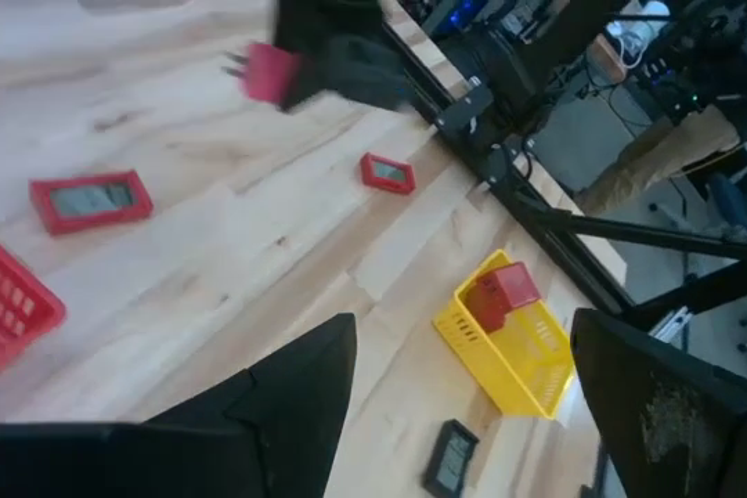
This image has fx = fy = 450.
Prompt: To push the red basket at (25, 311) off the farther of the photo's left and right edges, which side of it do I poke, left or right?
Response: left

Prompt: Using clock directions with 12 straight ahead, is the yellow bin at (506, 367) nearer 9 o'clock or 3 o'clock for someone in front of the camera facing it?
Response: 9 o'clock

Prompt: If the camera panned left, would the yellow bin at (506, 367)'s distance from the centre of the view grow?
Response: yes

